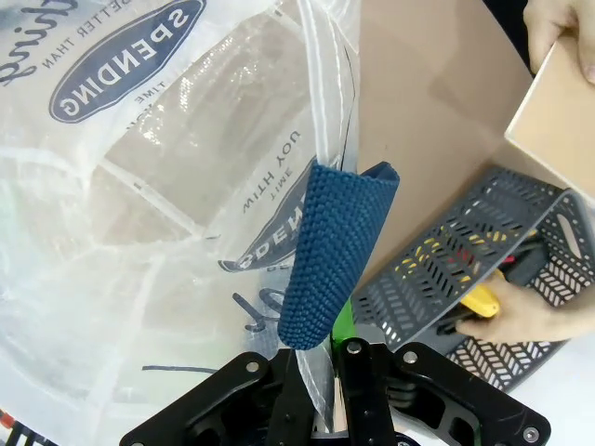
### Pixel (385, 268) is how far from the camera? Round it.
37 centimetres

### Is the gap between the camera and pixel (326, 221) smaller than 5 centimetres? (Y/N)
N

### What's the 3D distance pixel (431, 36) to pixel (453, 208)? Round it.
18 centimetres

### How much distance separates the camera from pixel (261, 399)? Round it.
9 centimetres

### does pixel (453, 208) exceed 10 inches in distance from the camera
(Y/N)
Y

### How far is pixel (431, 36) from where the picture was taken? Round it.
29 centimetres

